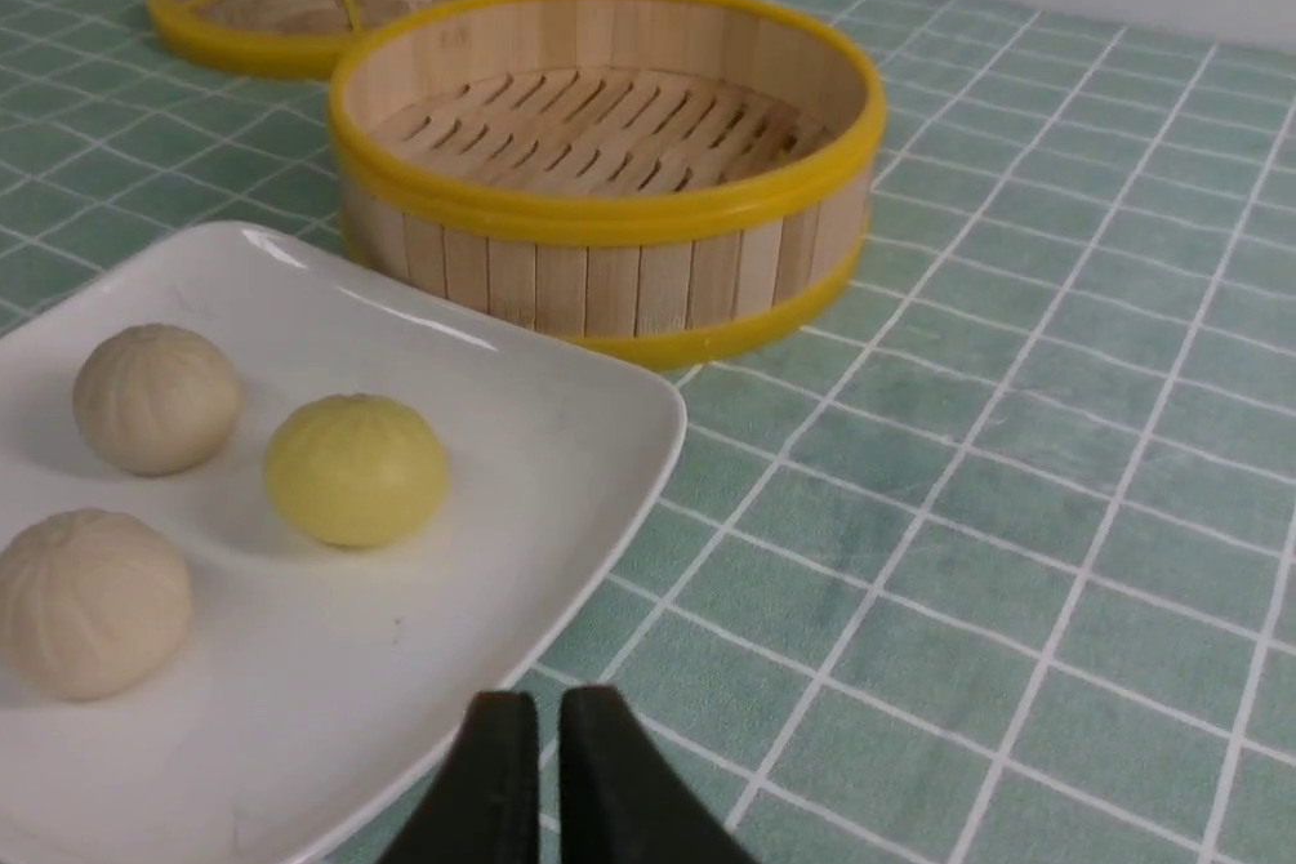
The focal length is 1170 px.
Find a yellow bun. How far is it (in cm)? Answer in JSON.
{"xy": [355, 467], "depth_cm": 33.6}
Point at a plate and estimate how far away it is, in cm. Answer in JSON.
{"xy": [166, 796], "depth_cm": 29.5}
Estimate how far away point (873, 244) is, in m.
0.51
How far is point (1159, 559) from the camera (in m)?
0.35
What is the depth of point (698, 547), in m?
0.37
